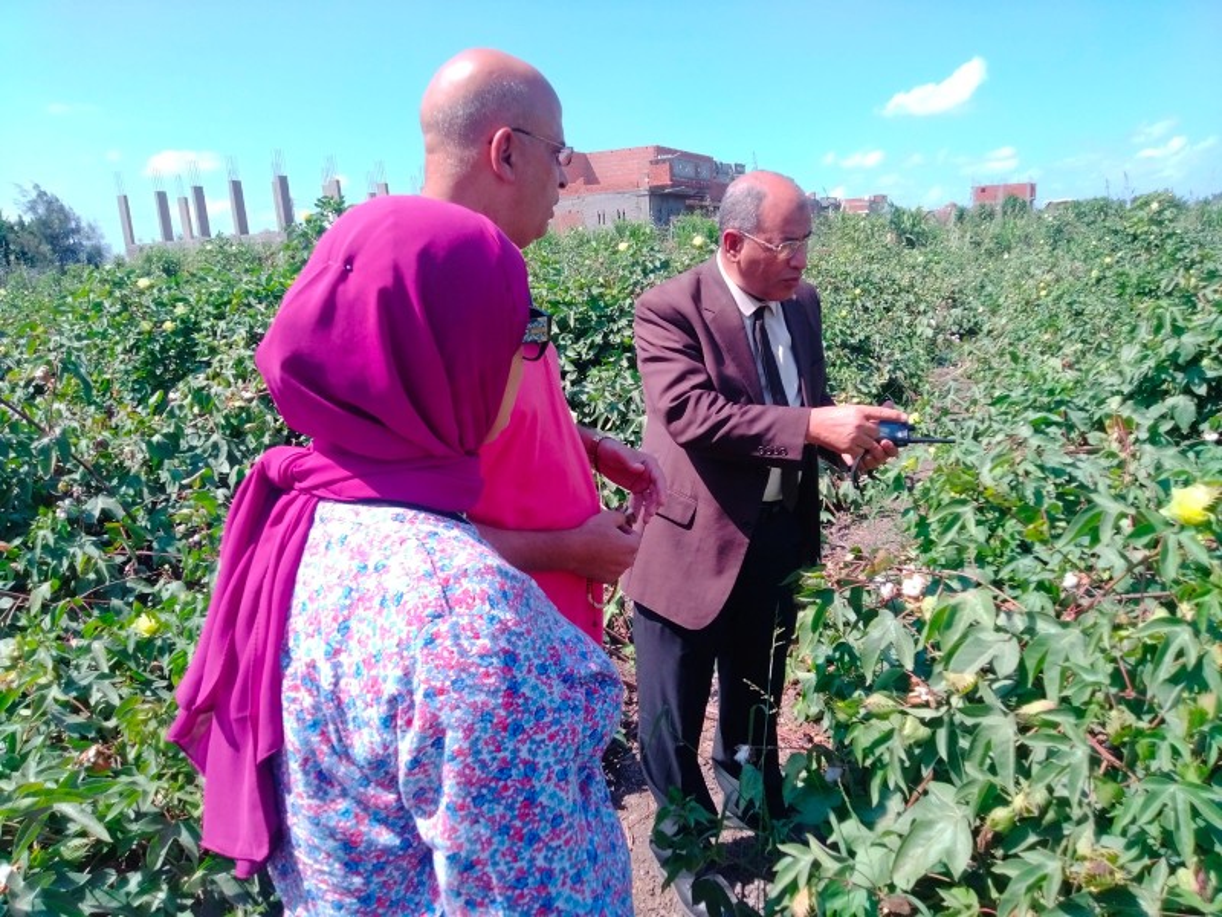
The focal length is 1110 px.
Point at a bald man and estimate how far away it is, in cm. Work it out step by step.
Pixel: (733, 489)
Edge pixels: (660, 850), (764, 171)
Apparent span = √((764 - 660)² + (850 - 171)²) = 687 px
Real span ≈ 159.4 cm
Depth = focal length × real span / apparent span = 1110 × 159.4 / 687 = 257.5 cm
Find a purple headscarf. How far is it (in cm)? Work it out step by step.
Pixel: (370, 431)
Edge pixels: (205, 844), (452, 207)
Apparent span = √((452 - 205)² + (844 - 207)²) = 683 px
Real span ≈ 86.6 cm
Depth = focal length × real span / apparent span = 1110 × 86.6 / 683 = 140.7 cm
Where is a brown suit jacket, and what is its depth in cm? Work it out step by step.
Pixel: (715, 439)
Edge pixels: (694, 628), (715, 262)
Apparent span = √((715 - 694)² + (628 - 262)²) = 367 px
Real span ≈ 84.4 cm
Depth = focal length × real span / apparent span = 1110 × 84.4 / 367 = 255.3 cm
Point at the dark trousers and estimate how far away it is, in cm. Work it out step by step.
Pixel: (737, 670)
Edge pixels: (660, 804), (779, 508)
Apparent span = √((779 - 660)² + (804 - 508)²) = 319 px
Real span ≈ 77.5 cm
Depth = focal length × real span / apparent span = 1110 × 77.5 / 319 = 269.7 cm
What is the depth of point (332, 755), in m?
1.38
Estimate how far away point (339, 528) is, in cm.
141.5
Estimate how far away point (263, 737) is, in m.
1.40
